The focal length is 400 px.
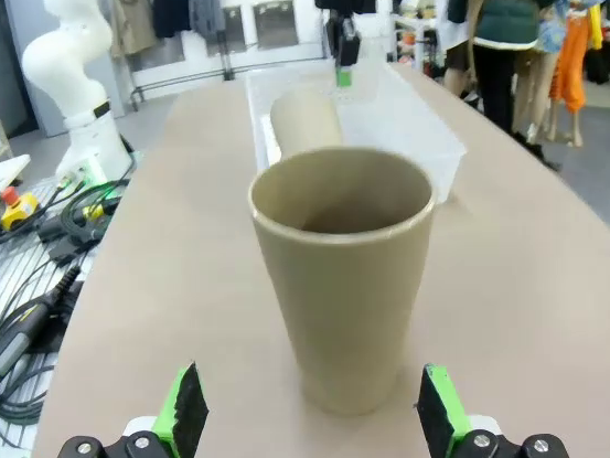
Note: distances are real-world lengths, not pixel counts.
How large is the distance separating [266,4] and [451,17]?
2151mm

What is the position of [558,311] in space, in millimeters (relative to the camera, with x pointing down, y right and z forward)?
(68, 219, 293)

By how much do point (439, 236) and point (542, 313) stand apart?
0.434 feet

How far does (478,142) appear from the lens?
557 millimetres

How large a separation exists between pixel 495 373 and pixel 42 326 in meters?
0.57

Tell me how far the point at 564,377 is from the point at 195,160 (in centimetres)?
54.1

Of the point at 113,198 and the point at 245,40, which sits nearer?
the point at 113,198

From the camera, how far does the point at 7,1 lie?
8.372 feet

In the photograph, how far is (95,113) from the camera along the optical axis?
75.8 centimetres

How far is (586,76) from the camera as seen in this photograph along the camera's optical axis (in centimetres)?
356.5

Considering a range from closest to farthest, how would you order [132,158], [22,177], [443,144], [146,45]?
[443,144], [132,158], [22,177], [146,45]

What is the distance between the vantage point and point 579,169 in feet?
6.77

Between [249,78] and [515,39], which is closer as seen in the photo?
[249,78]

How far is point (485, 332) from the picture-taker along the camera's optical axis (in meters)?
0.29

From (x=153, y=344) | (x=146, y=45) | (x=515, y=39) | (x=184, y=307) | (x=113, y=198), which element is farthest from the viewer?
(x=146, y=45)

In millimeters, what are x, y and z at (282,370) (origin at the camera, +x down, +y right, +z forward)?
(103, -16, 282)

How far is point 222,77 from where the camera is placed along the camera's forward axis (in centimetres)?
363.0

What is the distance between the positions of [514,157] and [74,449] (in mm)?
590

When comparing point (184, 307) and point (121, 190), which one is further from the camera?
point (121, 190)

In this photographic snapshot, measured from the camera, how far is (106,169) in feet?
2.70

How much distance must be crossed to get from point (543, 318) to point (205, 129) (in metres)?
0.60

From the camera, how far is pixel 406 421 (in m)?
0.24

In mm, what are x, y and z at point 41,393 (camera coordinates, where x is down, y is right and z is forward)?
(209, -347, 415)
